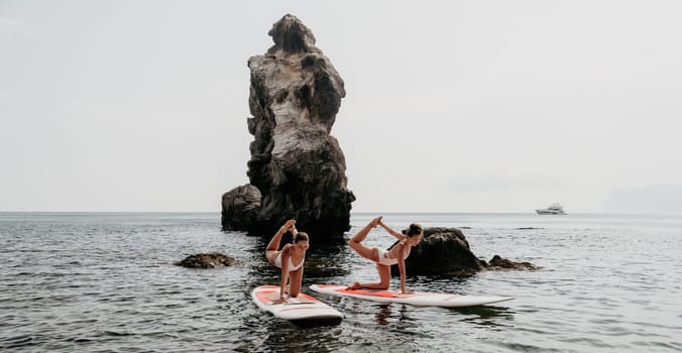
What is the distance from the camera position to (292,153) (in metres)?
49.4

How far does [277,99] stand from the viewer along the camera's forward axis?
55062mm

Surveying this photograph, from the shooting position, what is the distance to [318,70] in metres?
55.0

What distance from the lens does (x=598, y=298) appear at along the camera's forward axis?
56.0ft

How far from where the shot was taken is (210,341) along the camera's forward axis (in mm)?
10945

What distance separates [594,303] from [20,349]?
56.0 feet

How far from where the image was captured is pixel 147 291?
1781 centimetres

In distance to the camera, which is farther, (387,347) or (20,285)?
(20,285)

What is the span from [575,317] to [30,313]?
16.5 metres

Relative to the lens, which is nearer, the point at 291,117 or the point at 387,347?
the point at 387,347

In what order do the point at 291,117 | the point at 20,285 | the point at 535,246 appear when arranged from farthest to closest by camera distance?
the point at 291,117 → the point at 535,246 → the point at 20,285

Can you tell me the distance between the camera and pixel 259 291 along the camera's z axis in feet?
51.6

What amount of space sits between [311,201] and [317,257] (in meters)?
19.9

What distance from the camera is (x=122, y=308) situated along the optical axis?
48.6 ft

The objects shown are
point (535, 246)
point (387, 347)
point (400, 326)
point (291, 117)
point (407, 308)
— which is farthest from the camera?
point (291, 117)

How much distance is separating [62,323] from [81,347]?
9.65 ft

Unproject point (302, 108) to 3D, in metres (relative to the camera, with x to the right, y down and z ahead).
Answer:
(-4.60, -8.07, 54.47)

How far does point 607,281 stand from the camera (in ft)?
70.1

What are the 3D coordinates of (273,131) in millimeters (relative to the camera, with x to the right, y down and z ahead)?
(-7958, -5325, 54531)

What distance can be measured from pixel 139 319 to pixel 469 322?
941 centimetres

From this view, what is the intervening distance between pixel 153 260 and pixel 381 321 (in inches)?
817

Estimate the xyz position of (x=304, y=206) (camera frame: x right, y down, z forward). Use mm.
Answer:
(-4128, 3336, 51531)

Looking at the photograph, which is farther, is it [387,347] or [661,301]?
[661,301]
